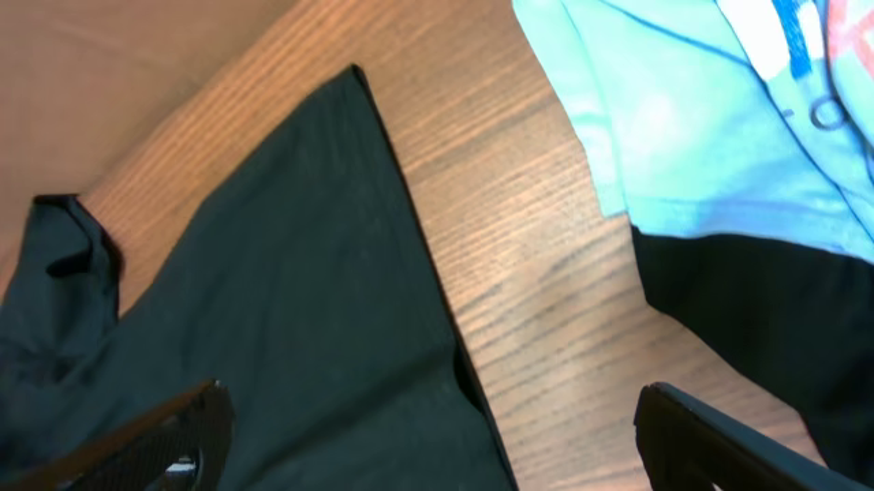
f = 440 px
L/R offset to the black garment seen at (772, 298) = Right by 0.15 m.
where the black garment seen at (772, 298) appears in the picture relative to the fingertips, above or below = Above.
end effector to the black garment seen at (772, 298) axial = 0.10 m.
